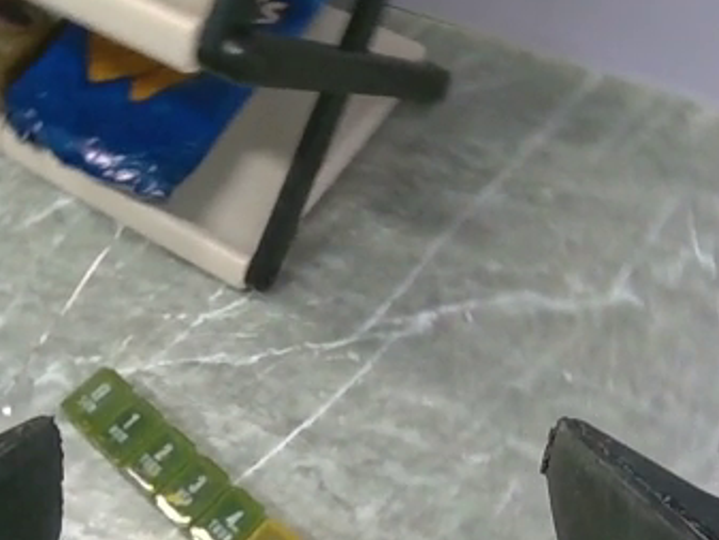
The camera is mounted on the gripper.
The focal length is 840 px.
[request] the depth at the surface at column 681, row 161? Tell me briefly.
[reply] Approximately 645 millimetres.
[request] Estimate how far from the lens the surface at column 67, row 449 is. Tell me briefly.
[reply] Depth: 522 millimetres.
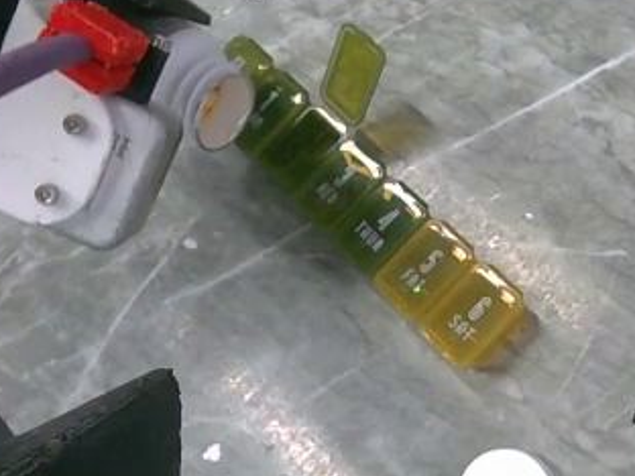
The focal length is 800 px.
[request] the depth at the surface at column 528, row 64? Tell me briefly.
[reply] Approximately 374 millimetres.
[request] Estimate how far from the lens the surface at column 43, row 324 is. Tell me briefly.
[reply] Depth: 442 millimetres.
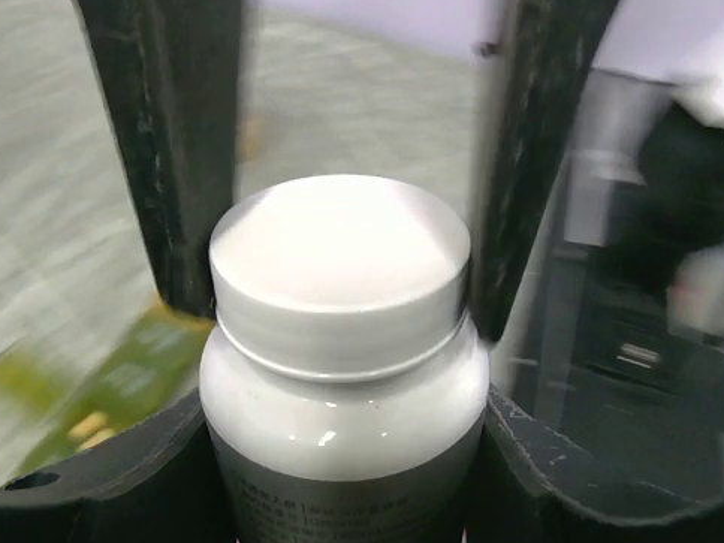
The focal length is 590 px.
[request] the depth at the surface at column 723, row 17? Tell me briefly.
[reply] Approximately 557 millimetres.
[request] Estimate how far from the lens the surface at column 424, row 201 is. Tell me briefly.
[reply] Depth: 96 millimetres.
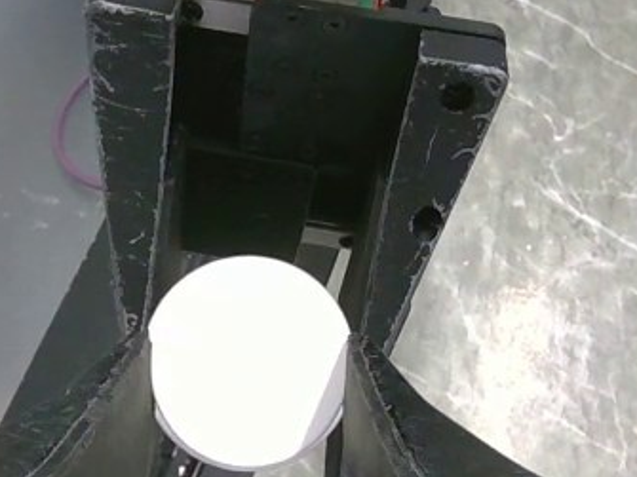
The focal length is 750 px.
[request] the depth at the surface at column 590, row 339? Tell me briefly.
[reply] Approximately 476 millimetres.
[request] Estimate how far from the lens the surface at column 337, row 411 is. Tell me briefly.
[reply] Depth: 143 millimetres.
